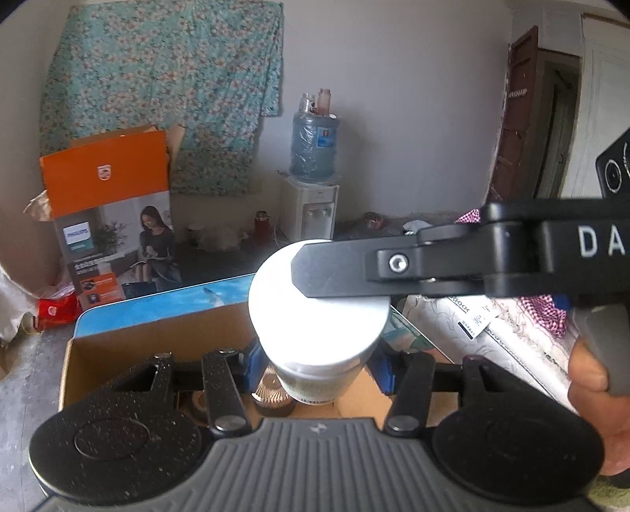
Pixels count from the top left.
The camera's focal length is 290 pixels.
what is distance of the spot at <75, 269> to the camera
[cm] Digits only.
81.0

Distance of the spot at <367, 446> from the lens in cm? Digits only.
5.3

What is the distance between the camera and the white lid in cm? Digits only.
9.9

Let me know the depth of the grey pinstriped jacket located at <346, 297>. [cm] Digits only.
not found

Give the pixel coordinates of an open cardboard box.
<158, 343>

